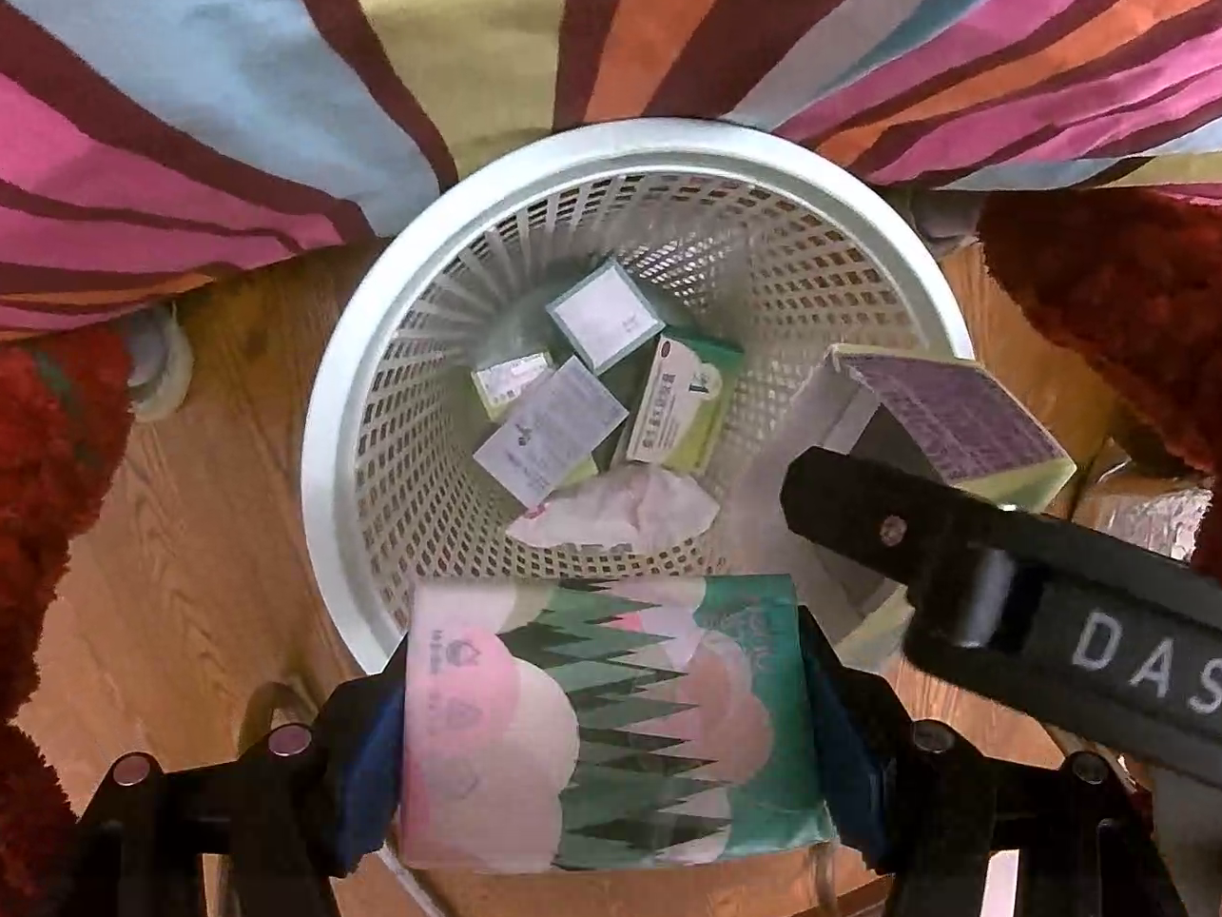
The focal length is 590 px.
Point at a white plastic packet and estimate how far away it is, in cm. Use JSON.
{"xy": [639, 511], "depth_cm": 33.6}
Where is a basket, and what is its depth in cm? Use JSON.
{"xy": [782, 253], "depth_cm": 22.2}
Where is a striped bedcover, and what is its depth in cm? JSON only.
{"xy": [956, 47], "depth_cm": 8.2}
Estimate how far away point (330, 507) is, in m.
0.164
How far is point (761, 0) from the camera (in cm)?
7.3
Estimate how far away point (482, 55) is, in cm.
8.3
